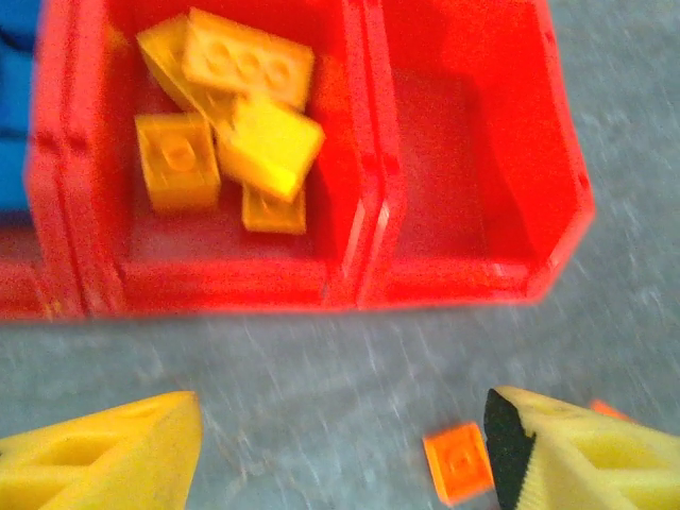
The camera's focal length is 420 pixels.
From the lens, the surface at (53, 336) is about 19.9 centimeters away.
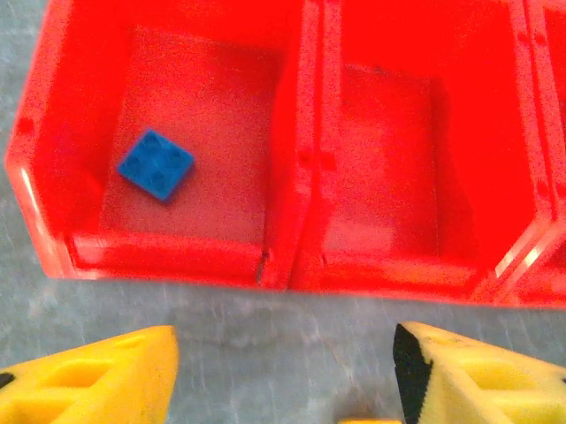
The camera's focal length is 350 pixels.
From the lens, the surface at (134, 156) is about 19.4 centimeters away.
